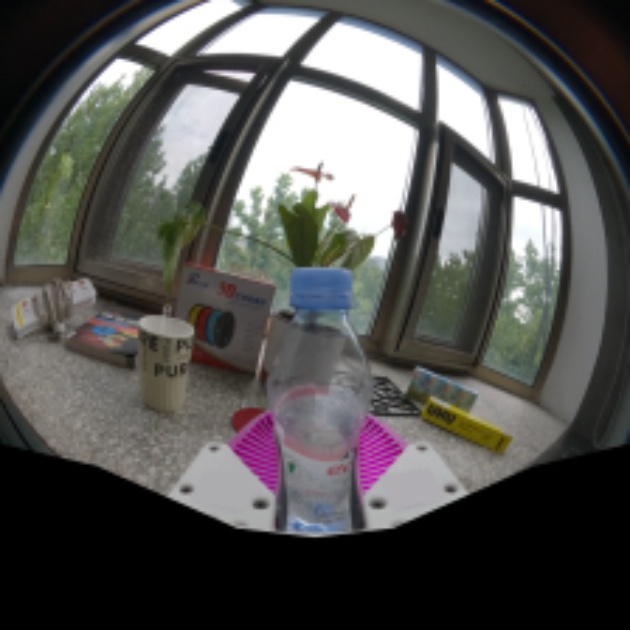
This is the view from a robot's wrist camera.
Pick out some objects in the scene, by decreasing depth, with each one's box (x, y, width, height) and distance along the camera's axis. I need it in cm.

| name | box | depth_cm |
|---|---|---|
| black lattice object | [371, 377, 48, 39] | 58.3 |
| white box | [174, 264, 102, 110] | 50.1 |
| yellow glue box | [422, 397, 90, 56] | 49.4 |
| potted plant | [158, 163, 247, 211] | 44.5 |
| red round object | [231, 408, 33, 25] | 36.9 |
| white paper cup | [138, 315, 56, 96] | 27.8 |

